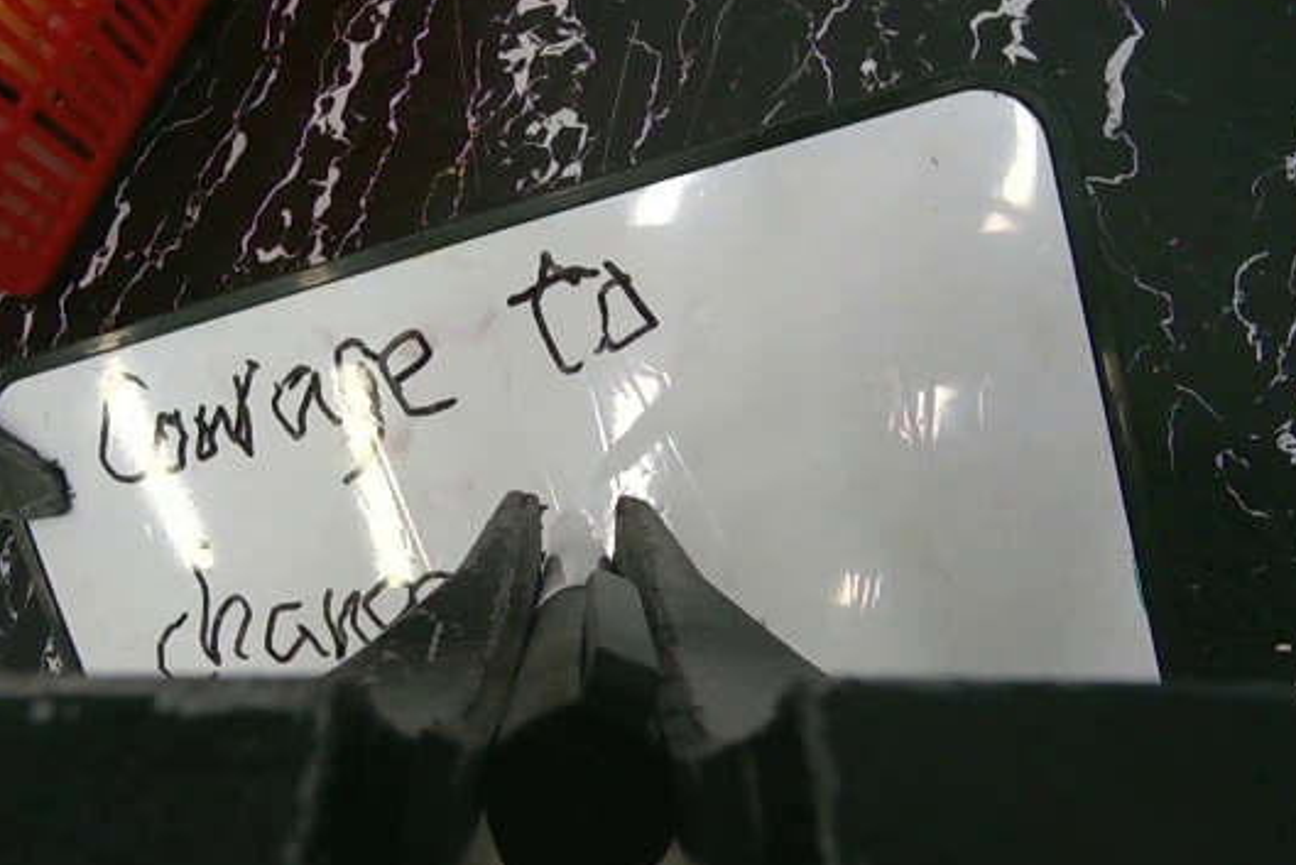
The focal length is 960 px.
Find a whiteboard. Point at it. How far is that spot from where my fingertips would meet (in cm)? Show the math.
Where the fingertips would meet: at (584, 528), depth ≈ 14.9 cm
Whiteboard: at (817, 344), depth ≈ 22.3 cm
Ahead = object depth - fingertip depth = 22.3 - 14.9 = 7.4 cm
Right of the fingertips ≈ 5.3 cm
Down from the fingertips ≈ -3.3 cm
Straight-line distance = √(ahead² + right² + down²) = √(7.4² + 5.3² + (-3.3)²) = 9.7 cm
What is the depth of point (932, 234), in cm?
21.4
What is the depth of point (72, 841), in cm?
3.1
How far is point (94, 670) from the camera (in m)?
0.285
